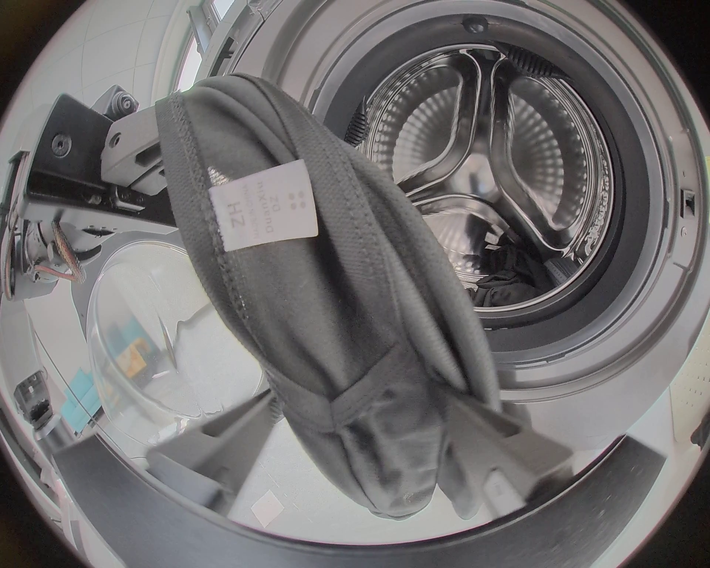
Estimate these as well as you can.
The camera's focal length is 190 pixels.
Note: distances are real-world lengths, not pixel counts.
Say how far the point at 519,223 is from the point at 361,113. 36.7 centimetres
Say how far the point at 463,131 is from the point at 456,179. 9.5 centimetres
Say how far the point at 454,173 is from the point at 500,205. 11.3 centimetres
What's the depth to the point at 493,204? 31.7 centimetres
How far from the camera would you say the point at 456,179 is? 32.5 centimetres
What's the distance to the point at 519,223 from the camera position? 30.8 centimetres
